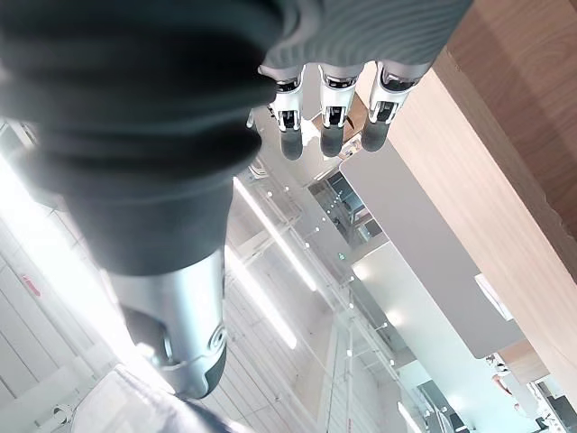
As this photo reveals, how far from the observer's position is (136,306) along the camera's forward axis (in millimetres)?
92

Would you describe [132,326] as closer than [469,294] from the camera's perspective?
Yes

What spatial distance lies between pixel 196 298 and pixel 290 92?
111mm

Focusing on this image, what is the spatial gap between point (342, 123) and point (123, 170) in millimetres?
144

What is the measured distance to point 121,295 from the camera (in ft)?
0.291

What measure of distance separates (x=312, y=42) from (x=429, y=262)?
0.856m

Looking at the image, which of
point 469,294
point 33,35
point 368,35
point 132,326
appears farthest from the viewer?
point 469,294

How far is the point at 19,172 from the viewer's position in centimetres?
6.6

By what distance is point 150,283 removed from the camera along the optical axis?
85mm

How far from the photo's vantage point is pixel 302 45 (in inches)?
2.77

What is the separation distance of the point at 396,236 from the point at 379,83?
74.2 centimetres

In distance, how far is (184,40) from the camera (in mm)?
47

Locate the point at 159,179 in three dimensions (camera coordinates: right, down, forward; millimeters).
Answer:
(-24, -11, 60)

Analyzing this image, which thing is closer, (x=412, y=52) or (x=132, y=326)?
(x=412, y=52)

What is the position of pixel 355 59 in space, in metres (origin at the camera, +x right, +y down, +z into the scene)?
(0.022, -0.046, 0.076)

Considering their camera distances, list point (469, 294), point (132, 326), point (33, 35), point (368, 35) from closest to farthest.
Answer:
point (33, 35)
point (368, 35)
point (132, 326)
point (469, 294)

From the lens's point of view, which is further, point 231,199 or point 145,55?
point 231,199

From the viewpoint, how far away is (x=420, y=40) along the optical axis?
7.3 centimetres

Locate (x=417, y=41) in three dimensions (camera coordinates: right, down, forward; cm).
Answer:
(3.7, -4.9, 7.3)

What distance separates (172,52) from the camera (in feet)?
0.158

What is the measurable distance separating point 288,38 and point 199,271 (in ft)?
0.217

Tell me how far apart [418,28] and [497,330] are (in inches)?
38.58

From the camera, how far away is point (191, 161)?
61mm
